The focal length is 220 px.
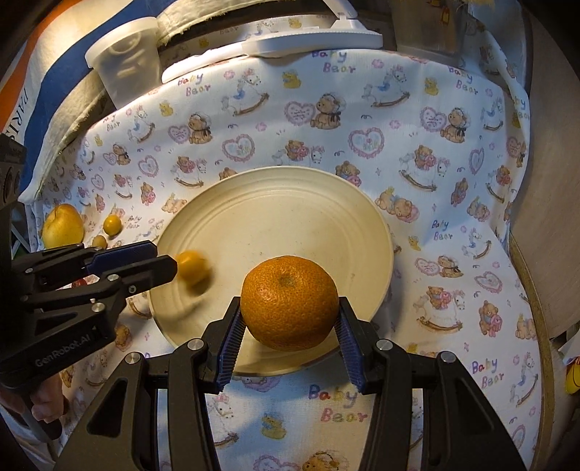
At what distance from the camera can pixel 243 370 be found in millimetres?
106

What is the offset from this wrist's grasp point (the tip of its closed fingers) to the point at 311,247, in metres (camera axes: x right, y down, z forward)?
(0.016, -0.034, 0.050)

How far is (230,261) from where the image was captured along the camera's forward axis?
180mm

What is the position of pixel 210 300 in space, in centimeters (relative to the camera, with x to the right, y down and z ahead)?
(-6.1, 4.3, 16.0)

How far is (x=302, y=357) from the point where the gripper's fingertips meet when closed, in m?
0.032

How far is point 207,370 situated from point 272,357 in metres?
0.060

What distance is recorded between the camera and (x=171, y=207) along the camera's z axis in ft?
0.828

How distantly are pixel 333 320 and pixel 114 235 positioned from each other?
0.302m

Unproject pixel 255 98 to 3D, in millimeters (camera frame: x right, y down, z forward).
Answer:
(-31, -133, 170)

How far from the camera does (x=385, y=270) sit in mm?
135

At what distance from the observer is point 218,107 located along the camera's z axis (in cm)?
17.7

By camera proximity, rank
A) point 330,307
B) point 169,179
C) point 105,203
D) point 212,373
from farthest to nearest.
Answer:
point 105,203 > point 169,179 > point 330,307 > point 212,373

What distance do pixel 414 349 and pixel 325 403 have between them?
7.4 centimetres

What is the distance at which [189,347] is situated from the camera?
7.2 cm

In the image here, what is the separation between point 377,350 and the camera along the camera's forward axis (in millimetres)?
72

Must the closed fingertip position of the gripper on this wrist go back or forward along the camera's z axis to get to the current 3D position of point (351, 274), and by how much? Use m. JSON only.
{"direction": "forward", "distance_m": 0.030}

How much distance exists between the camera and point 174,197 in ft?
0.839

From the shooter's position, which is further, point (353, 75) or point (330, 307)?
point (353, 75)

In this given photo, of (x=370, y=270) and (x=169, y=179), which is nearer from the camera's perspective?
(x=370, y=270)

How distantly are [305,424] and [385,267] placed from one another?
11.3cm

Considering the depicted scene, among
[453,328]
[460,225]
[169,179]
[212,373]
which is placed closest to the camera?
[212,373]

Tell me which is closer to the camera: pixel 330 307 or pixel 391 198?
pixel 330 307

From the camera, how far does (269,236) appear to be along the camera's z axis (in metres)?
0.192

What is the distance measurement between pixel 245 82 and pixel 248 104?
0.023m

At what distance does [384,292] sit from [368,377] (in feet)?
0.218

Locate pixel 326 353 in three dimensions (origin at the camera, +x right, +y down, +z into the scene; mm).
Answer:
(19, 57, 105)

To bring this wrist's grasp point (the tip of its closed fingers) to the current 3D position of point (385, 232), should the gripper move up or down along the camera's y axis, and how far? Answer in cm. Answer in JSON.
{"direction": "up", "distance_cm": 4.5}
